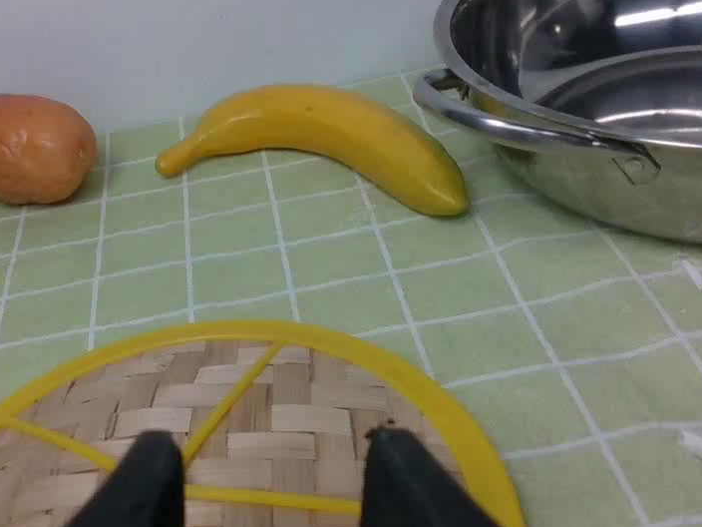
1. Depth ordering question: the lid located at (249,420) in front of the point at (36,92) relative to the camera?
yes
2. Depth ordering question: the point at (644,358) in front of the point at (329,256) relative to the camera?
yes
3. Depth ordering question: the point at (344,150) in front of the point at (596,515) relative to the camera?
no
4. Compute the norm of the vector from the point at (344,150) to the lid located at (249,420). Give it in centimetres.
around 20 cm
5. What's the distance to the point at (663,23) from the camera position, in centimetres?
around 53 cm
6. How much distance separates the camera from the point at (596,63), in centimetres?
around 53 cm
